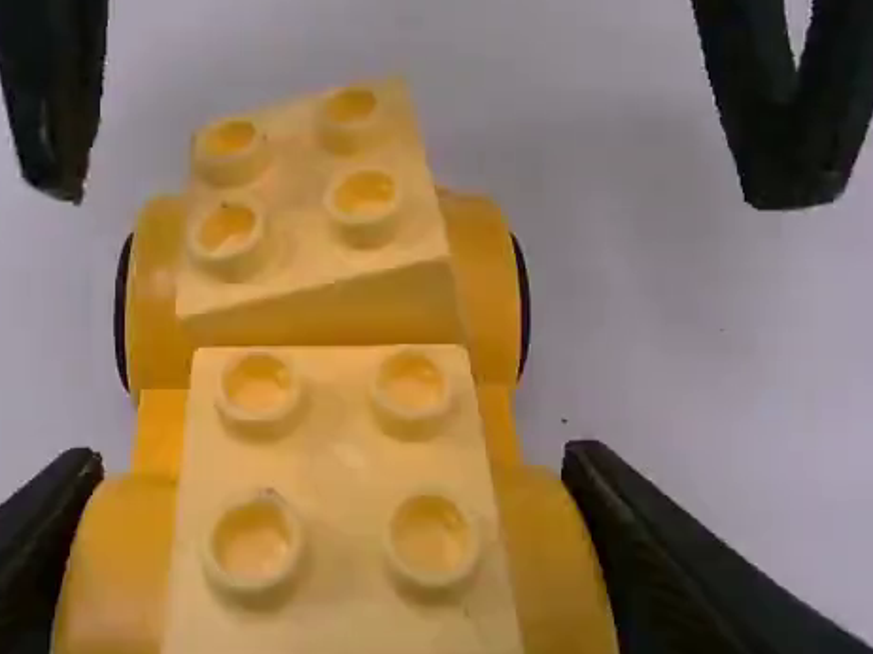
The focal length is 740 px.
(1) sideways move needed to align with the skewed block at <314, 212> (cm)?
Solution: left by 0.3 cm
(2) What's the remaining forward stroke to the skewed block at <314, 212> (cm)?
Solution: about 1.1 cm
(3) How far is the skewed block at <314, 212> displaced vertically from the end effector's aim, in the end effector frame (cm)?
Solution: up by 3.4 cm
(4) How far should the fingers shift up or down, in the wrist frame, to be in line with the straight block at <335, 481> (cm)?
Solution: up by 1.8 cm
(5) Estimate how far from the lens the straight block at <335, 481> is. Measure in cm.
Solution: about 7.3 cm
